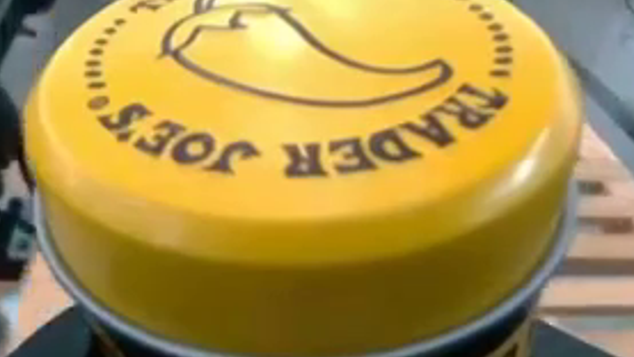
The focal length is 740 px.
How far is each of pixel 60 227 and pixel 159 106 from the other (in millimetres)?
13

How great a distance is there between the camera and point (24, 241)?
49.7 cm

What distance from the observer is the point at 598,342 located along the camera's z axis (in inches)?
9.99

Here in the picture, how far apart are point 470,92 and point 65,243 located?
0.034m

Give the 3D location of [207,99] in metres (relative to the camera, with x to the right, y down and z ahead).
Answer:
(-0.009, -0.006, 0.059)

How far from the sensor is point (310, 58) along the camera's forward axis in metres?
0.063

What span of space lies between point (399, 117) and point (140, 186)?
0.020m

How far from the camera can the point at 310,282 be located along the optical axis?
0.051 m

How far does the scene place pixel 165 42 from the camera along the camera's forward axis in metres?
0.065

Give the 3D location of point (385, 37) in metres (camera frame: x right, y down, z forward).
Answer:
(0.006, -0.012, 0.065)

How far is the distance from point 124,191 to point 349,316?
0.061ft

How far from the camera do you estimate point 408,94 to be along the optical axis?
59 mm

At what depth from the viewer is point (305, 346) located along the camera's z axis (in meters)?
0.055

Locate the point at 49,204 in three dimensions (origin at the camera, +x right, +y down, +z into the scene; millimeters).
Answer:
(-22, 2, 58)

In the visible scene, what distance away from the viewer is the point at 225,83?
60 millimetres

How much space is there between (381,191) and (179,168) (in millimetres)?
15

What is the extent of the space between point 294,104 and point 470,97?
1.3cm

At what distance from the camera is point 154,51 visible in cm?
6.4
